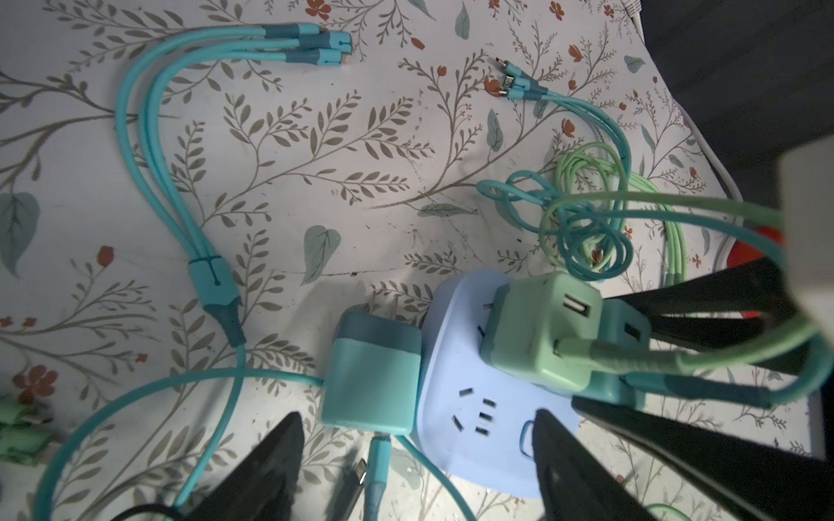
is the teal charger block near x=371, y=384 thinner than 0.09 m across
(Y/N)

Y

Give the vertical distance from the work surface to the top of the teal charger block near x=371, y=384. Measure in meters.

0.036

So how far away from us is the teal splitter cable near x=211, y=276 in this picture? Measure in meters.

0.131

